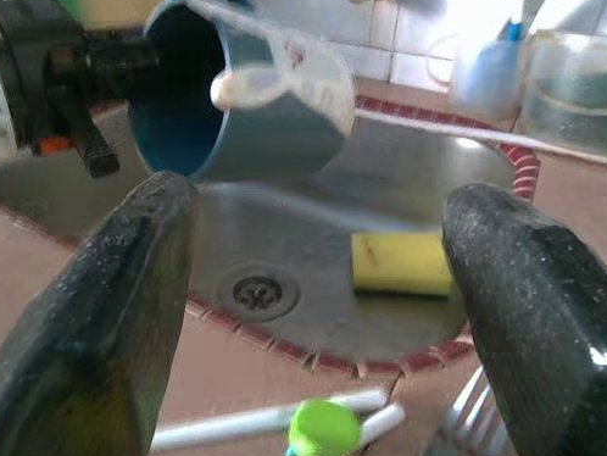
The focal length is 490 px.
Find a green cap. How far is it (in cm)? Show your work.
Position in the image: (323, 427)
Opposite edges: (290, 429), (360, 429)
Apparent size = 360 - 290 = 70 px
Physical size ~ 2.7 cm
Distance = focal length * physical size / apparent size = 490 * 2.7 / 70 = 18.9 cm
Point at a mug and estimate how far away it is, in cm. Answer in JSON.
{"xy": [250, 100], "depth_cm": 18.4}
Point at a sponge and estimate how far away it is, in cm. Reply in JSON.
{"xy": [399, 262], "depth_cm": 50.3}
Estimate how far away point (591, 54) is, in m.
0.386
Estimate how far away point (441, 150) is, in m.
0.492
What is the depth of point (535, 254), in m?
0.067
